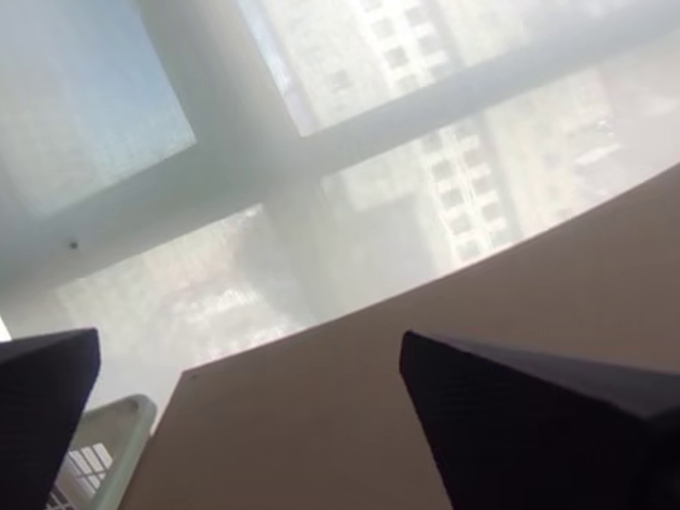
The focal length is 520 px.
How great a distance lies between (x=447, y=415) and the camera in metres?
0.095

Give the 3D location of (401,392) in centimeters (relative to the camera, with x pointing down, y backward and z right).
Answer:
(11.2, -41.1, 5.2)

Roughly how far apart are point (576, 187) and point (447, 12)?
1.029 feet

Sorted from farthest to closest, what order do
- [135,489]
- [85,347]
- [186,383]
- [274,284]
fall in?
[274,284]
[186,383]
[135,489]
[85,347]

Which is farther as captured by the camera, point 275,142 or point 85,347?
point 275,142

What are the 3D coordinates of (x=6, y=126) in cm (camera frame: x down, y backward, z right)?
(-19.1, -64.3, -49.8)

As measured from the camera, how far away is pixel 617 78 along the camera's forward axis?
2.198 ft

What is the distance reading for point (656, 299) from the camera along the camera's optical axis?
1.192ft

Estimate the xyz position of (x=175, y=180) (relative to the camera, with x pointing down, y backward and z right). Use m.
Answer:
(-0.103, -0.684, -0.226)

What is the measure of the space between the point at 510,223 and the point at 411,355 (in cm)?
65.9

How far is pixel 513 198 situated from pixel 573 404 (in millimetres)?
697

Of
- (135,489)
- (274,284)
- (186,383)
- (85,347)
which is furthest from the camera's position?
(274,284)

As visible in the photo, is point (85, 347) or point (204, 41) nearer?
point (85, 347)

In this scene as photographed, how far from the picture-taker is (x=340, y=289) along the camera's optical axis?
73.9 centimetres

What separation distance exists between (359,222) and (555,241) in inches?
10.91

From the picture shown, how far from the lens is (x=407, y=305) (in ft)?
1.822

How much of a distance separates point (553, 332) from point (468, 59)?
419 millimetres

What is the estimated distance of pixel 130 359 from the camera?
758mm

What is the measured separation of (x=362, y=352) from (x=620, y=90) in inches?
21.97

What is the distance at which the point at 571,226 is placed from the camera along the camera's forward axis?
0.556m

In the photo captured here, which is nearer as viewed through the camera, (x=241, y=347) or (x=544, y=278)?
(x=544, y=278)

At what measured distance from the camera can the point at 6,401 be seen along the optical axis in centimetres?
6.5

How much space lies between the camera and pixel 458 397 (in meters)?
0.091
